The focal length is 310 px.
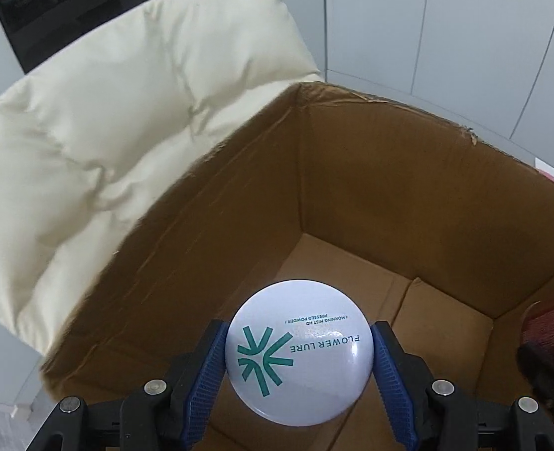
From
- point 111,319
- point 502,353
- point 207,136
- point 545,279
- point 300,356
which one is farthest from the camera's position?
point 207,136

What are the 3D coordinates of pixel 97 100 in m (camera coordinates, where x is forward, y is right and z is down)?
(0.267, -0.192, -0.137)

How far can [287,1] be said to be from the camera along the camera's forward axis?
911mm

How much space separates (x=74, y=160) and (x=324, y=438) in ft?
1.273

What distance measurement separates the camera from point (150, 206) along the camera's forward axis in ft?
0.531

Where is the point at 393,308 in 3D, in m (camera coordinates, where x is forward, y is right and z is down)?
(0.331, 0.137, 0.096)

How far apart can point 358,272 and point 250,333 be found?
27.6 cm

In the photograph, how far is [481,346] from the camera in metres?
0.288

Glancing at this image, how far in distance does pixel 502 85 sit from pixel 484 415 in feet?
4.109

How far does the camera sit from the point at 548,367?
3.28 inches

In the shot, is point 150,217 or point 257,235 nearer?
point 150,217

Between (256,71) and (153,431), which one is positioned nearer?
(153,431)

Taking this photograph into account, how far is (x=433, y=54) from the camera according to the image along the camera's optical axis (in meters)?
0.953

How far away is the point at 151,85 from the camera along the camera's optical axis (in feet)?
0.997

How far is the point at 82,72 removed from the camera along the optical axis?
0.817 ft

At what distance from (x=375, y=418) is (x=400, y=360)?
23.9 centimetres

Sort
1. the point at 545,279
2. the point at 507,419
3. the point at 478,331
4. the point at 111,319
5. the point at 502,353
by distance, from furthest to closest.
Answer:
1. the point at 478,331
2. the point at 502,353
3. the point at 545,279
4. the point at 111,319
5. the point at 507,419

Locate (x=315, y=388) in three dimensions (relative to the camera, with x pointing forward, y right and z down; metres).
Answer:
(0.101, 0.013, 0.060)

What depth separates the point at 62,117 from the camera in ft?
0.808

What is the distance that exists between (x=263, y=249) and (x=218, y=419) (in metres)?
0.192

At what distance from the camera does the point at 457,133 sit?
188mm

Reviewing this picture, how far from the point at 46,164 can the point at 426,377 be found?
1.120 ft

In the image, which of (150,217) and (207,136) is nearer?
(150,217)
